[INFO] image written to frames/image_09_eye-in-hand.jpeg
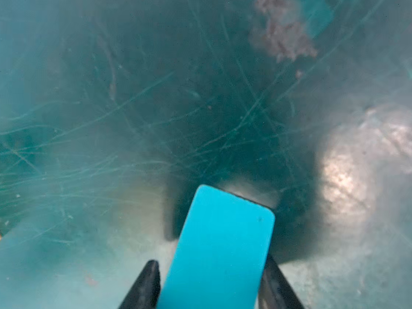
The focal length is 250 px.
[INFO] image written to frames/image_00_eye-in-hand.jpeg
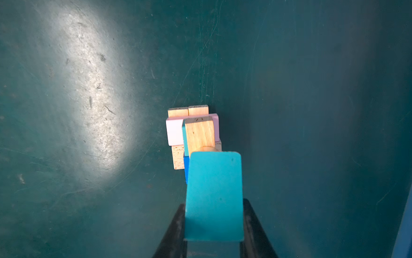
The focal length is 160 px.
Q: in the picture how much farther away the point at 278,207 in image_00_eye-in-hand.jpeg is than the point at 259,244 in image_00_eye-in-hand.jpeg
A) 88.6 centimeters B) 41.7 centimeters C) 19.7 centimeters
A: C
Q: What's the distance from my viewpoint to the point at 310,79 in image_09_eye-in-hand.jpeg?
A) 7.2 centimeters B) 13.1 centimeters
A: A
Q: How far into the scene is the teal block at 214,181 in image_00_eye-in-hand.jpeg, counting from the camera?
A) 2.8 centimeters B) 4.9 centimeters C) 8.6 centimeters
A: C
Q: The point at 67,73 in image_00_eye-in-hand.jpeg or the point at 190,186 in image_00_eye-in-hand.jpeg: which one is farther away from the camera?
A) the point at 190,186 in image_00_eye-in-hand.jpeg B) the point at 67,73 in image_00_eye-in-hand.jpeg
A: B
